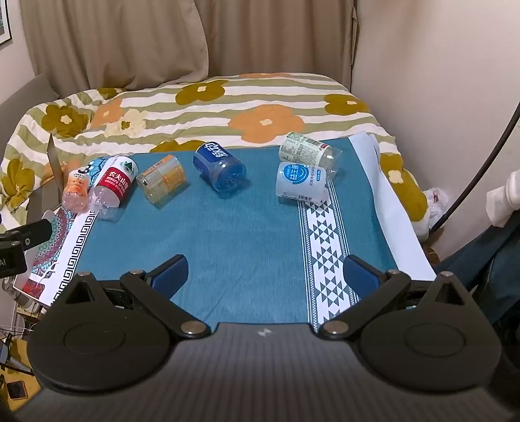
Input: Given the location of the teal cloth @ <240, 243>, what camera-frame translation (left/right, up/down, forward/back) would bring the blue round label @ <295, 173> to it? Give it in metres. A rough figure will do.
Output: left: 0.08; down: 0.11; back: 0.01
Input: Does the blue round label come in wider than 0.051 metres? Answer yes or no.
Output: No.
